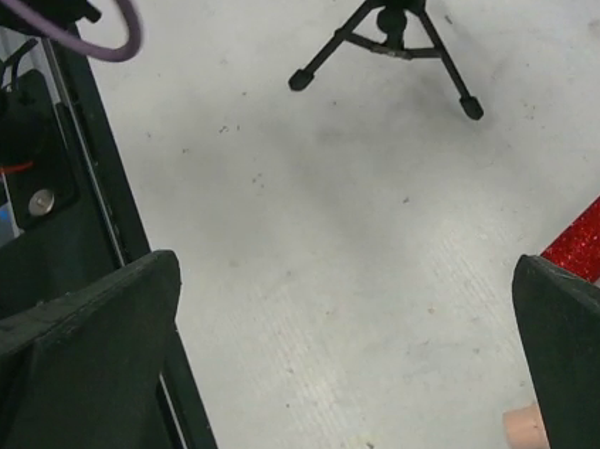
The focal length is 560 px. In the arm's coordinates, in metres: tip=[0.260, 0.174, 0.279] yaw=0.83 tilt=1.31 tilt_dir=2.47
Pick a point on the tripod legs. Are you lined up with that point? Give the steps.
Tripod legs: pixel (395, 14)
Spot straight below the gripper: (451, 385)
Offset right in the picture ≈ -0.015 m
Offset up in the picture ≈ 0.262 m
Picture right, in the arm's axes = (cos(yaw), sin(yaw)) = (cos(0.83), sin(0.83)) = (0.675, 0.738)
Picture up, in the arm's axes = (-sin(yaw), cos(yaw)) = (-0.738, 0.675)
Move = offset right × picture right + offset up × picture up = -0.015 × (0.675, 0.738) + 0.262 × (-0.738, 0.675) = (-0.203, 0.166) m
Goal = tip + move = (0.260, 0.174) + (-0.203, 0.166) = (0.057, 0.340) m
Distance to move = √((-0.203)² + 0.166²) = 0.262 m
Lined up (within 0.02 m)? 0.262 ≥ 0.02, so no
